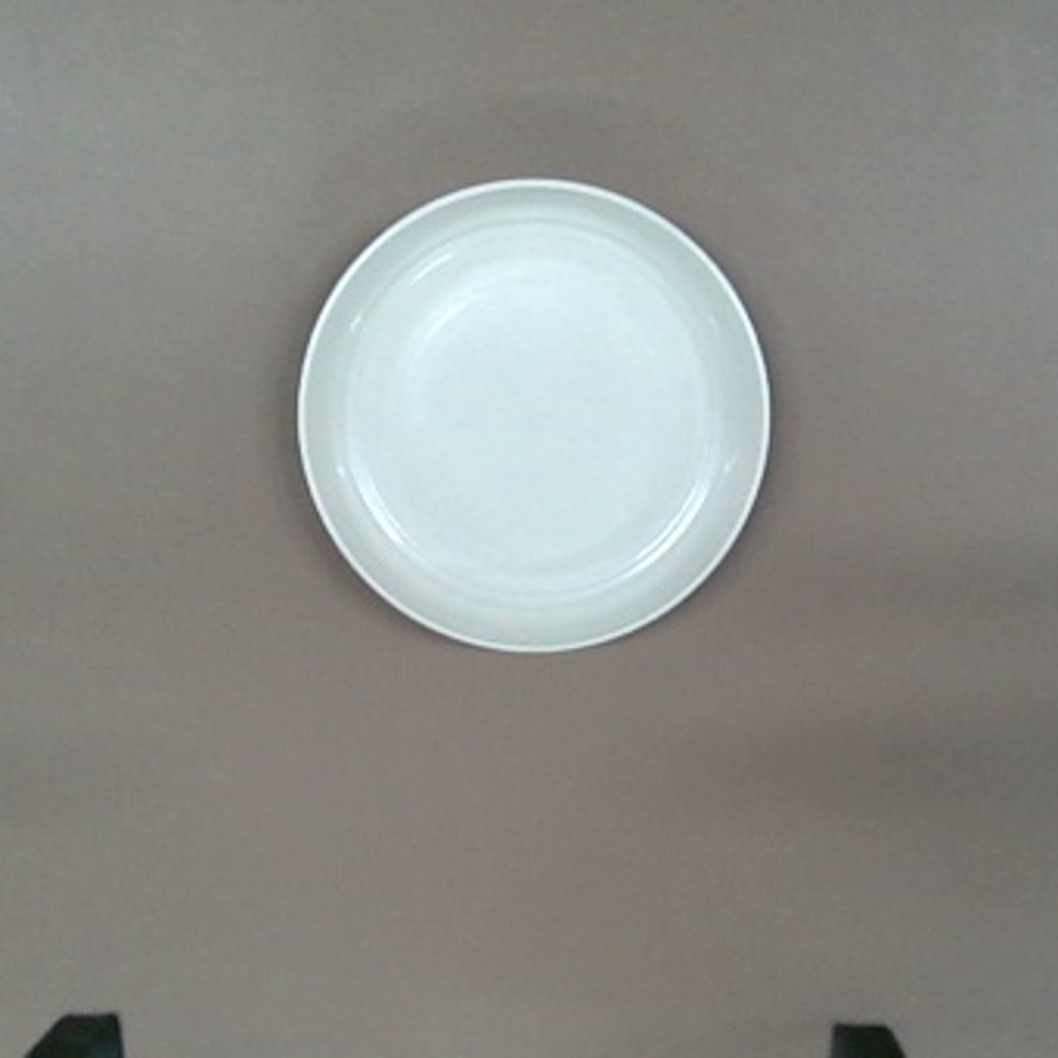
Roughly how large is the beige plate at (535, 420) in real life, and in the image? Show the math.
Physical span ≈ 19.9 cm
Edges: (535, 181), (535, 653)
Span in pixels = 653 − 181 = 472 px
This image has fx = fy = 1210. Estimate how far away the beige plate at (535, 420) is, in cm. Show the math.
Depth = focal length × physical span / span in pixels = 1210 × 19.9 / 472 = 51.0 cm
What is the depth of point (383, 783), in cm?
57.0
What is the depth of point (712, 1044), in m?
0.61
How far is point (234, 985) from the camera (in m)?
0.59
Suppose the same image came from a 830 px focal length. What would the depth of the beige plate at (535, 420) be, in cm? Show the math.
Depth = focal length × physical span / span in pixels = 830 × 19.9 / 472 = 35.0 cm
